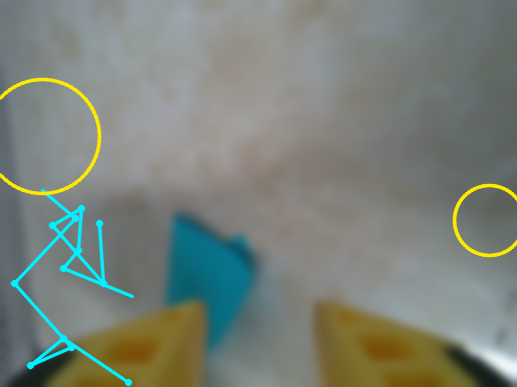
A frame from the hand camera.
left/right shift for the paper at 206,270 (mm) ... left 36
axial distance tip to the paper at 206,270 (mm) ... 107
